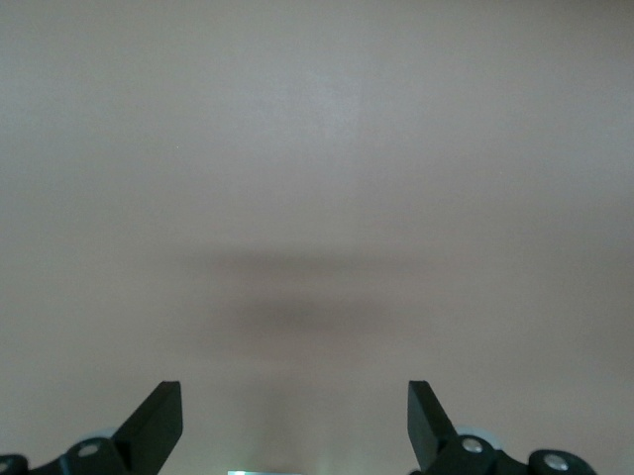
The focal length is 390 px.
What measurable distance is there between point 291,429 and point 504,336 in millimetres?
393

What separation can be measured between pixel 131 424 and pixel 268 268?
0.493 m

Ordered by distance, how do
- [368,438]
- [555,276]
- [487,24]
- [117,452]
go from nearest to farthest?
[117,452] < [487,24] < [555,276] < [368,438]

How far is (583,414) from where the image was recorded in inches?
25.83

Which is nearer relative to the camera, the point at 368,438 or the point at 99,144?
the point at 99,144

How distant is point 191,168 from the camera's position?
580 mm

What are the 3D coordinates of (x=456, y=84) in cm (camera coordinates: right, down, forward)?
(19.9, -23.0, 55.8)

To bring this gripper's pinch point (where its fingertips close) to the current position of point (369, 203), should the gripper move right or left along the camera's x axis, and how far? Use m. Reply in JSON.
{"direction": "right", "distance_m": 0.087}

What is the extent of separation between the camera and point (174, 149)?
57.4 centimetres

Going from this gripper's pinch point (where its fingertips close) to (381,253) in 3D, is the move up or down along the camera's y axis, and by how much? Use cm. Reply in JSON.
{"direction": "up", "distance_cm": 4.3}

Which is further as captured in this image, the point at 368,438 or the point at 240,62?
the point at 368,438

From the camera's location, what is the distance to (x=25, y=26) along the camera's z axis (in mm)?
543

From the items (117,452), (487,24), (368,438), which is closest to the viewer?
(117,452)

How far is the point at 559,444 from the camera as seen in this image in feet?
2.186

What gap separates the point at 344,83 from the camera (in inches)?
21.97

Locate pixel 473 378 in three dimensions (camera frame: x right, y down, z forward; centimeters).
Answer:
(25.8, 23.1, 64.3)

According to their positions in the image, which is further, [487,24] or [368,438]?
[368,438]

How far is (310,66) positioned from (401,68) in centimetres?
13.2

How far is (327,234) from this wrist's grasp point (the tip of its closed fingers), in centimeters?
44.1

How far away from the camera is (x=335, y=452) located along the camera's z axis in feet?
2.195

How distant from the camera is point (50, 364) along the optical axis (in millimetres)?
637

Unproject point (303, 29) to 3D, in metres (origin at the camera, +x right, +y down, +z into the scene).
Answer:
(-0.023, -0.303, 0.544)

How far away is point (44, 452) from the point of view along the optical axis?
0.667m

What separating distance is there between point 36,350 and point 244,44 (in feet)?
1.957

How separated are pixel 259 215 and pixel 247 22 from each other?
0.276 m

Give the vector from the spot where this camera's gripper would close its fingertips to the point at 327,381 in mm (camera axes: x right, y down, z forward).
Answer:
(23, 173, 480)

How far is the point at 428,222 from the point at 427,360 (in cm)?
23.3
